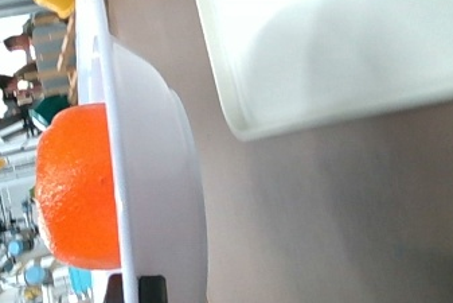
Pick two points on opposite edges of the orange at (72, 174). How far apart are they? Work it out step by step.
Real size ≈ 6.4 cm
Edge pixels: (66, 109), (81, 267)
Size in the image = √((81 − 66)² + (267 − 109)²) = 159 px
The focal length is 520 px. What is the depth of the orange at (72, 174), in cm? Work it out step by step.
Distance = focal length × real size / size in the image = 520 × 6.4 / 159 = 20.9 cm
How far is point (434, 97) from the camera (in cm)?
21.3
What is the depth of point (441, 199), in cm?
22.8
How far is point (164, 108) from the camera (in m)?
0.179
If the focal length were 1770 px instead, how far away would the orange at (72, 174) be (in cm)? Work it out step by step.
Distance = focal length × real size / size in the image = 1770 × 6.4 / 159 = 71.2 cm
